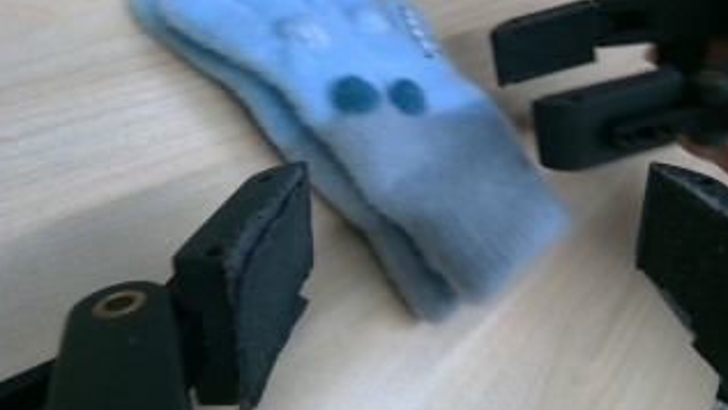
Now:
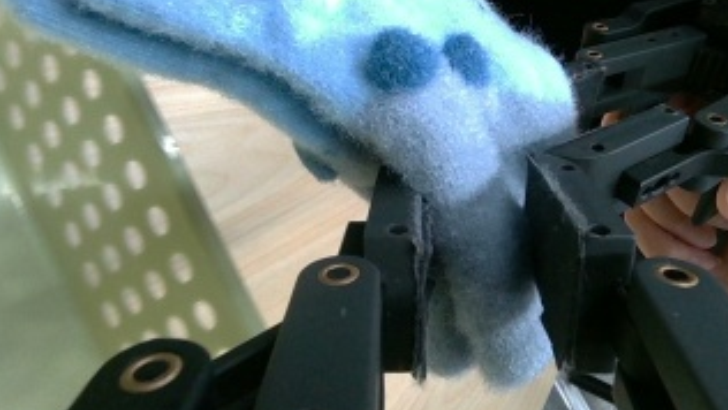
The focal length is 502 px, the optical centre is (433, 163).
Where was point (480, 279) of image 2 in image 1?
moved
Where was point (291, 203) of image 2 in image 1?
[10, 128]
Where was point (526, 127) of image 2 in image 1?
moved
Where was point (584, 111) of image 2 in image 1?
moved
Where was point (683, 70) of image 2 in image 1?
moved
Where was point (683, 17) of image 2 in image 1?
moved
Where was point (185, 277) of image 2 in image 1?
out of view
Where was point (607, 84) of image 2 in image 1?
moved
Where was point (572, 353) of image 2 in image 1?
on the gripper
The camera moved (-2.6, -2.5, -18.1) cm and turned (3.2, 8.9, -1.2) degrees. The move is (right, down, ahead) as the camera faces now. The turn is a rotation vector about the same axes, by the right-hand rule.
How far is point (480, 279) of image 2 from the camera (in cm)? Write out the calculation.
Match in image 1: it moved, so can't triangulate
Estimated depth ≈ 8.6 cm
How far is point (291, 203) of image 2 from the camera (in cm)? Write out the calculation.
Match in image 1: (10, 128)
Lens distortion: small
With the camera's turn undone = (10, 128) rotated by (-3.2, -8.9, 1.2) degrees = (-142, 142)
Disparity in x = -142 - 291 = -433 px
Pixels from centre = -142 - 433 = -575 px
Depth = (focal length × move right - pixels from centre × move ahead) / disparity = (502 × (-2.6) - (-575) × (-18.1)) / (-433) = (-1305.2 - 10407.5) / (-433) = -11712.7 / (-433) = 27.1 cm
